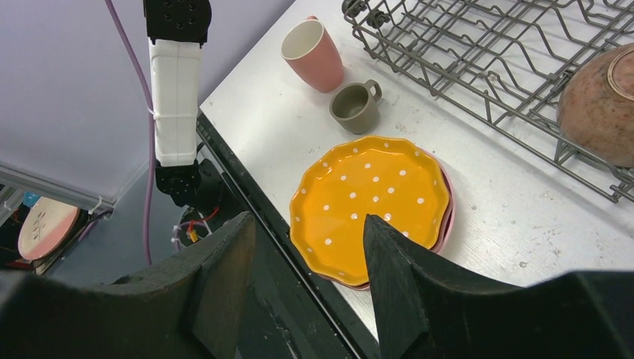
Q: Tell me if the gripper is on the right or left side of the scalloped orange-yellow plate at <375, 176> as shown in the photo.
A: left
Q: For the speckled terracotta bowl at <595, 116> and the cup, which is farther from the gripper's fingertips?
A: the cup
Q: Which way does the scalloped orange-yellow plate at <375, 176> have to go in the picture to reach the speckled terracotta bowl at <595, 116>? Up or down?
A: up
